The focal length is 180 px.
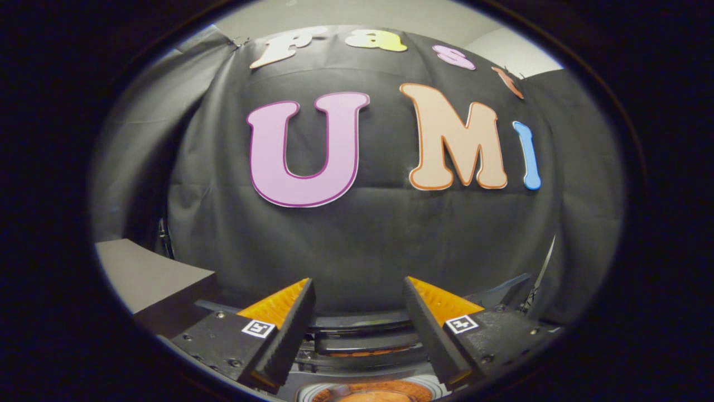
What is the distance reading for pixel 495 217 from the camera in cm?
37.2

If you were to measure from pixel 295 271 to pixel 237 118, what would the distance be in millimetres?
455

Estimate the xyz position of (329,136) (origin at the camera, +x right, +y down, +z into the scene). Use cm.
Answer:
(-6.4, -16.3, 33.4)

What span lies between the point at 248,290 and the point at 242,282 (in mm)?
27

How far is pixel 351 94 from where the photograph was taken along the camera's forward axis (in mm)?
334

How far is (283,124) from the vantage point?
0.33m

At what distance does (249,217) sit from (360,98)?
0.38 meters

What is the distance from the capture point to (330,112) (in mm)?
332

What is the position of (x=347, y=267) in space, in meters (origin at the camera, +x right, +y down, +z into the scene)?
(-0.028, 0.136, 0.351)

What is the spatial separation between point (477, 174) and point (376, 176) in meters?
0.24

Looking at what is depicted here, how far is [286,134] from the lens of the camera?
335 mm

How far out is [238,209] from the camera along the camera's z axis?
339 mm

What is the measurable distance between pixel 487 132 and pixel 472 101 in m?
0.12

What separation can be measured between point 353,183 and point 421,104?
0.27 metres

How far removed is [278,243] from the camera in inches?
13.54

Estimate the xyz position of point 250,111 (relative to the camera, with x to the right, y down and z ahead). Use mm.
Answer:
(-279, -278, 332)

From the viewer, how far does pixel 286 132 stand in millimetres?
334

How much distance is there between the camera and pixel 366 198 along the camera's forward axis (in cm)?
35.0
